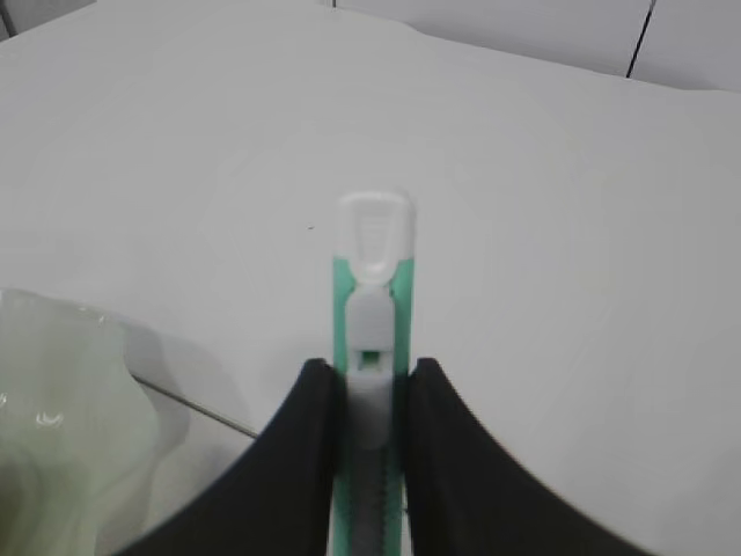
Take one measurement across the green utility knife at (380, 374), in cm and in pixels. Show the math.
True span ≈ 1.3 cm
Opposite edges: (339, 373), (406, 375)
Span in pixels = √((406 - 339)² + (375 - 373)²) = 67 px
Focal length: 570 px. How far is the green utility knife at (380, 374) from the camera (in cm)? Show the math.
Distance from the camera = focal length × true span / span in pixels = 570 × 1.3 / 67 = 11.1 cm
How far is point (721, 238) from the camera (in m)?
0.440
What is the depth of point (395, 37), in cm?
72.1
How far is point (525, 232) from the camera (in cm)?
44.6
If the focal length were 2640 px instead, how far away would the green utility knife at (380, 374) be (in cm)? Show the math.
Distance from the camera = focal length × true span / span in pixels = 2640 × 1.3 / 67 = 51.2 cm
